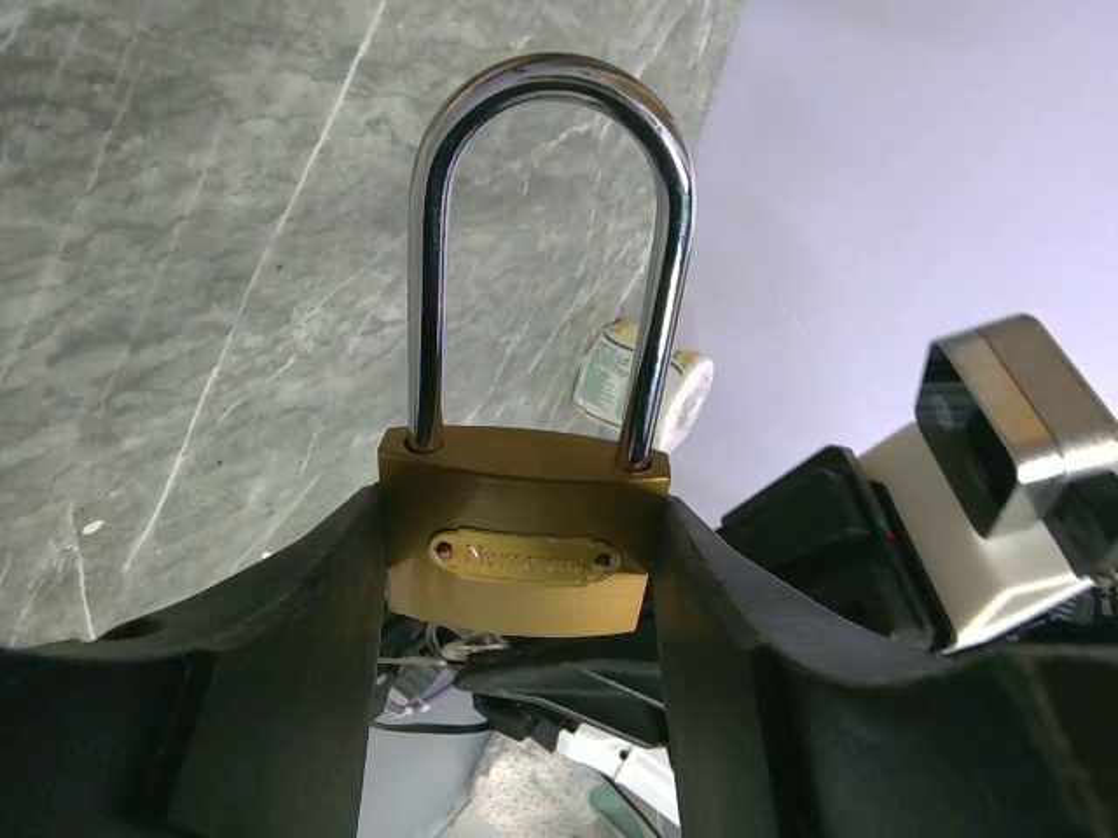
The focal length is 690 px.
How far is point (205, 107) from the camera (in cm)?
23.6
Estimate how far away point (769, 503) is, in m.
0.196
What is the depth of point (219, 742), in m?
0.065
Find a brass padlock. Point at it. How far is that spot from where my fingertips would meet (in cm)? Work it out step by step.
Where the fingertips would meet: pixel (529, 504), depth ~ 14.9 cm
Brass padlock: pixel (521, 531), depth ~ 13.4 cm
Forward = object depth - fingertip depth = 13.4 - 14.9 = -1.5 cm
Right of the fingertips ~ -0.1 cm
Down from the fingertips ~ 0.4 cm
Distance = sqrt(forward**2 + right**2 + down**2) = sqrt((-1.5)**2 + (-0.1)**2 + 0.4**2) = 1.6 cm
